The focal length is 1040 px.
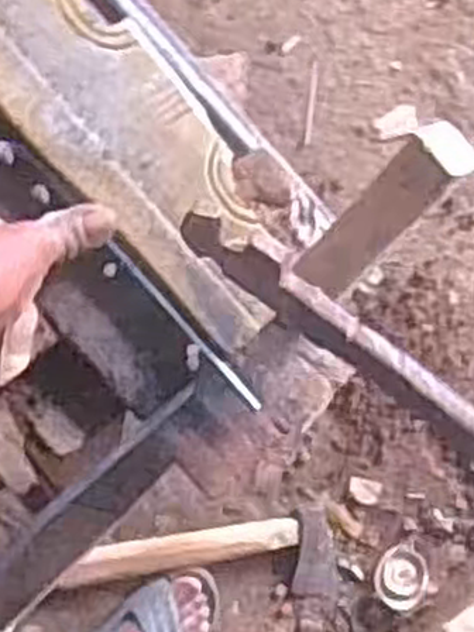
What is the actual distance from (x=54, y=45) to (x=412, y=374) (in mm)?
266

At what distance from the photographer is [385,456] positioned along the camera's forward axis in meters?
1.382

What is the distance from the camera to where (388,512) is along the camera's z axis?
1.386 meters

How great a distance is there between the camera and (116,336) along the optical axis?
57.3cm

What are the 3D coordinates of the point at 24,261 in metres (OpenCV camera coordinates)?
(-0.100, -0.026, 0.498)

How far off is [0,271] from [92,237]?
0.078 m

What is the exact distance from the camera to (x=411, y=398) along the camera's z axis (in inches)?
54.35

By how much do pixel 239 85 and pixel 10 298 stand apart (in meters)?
0.912

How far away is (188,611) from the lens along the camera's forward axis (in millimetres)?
1345

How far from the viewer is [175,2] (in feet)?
4.383

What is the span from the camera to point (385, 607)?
1380 millimetres

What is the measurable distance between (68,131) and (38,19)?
2.46 inches

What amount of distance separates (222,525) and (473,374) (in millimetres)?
389

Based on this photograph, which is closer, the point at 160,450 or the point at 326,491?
the point at 160,450

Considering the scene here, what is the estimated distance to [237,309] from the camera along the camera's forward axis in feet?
1.845

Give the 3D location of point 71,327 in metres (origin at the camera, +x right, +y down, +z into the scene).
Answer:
(-0.089, 0.006, 0.567)

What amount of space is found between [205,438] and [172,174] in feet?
0.477

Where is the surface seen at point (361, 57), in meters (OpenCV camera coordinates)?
(0.165, -0.342, 1.352)

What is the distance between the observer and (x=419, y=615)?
1381mm

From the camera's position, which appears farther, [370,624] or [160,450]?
[370,624]
